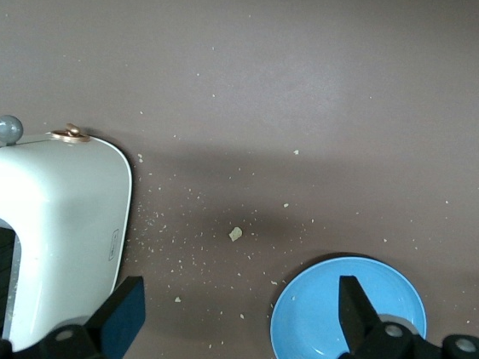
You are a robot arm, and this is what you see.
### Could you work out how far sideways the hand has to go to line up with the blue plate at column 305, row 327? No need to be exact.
right 7 cm

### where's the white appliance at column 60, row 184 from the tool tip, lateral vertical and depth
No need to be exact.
left 16 cm / up 3 cm / forward 12 cm

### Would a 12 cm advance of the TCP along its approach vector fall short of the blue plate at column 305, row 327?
yes

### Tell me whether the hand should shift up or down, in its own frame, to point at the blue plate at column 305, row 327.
down

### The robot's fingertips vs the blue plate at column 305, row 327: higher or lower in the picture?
higher

